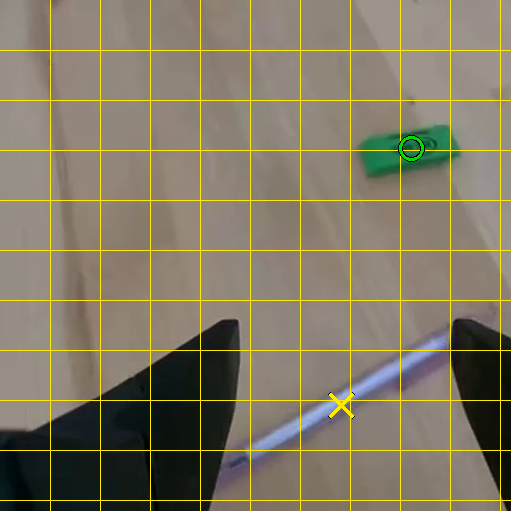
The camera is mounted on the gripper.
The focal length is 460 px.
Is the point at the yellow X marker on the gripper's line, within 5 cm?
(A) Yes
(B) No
B

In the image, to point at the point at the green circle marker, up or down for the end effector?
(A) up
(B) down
A

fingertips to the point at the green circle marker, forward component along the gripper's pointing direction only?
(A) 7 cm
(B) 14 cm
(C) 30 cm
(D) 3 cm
B

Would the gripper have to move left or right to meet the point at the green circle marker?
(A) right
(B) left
A

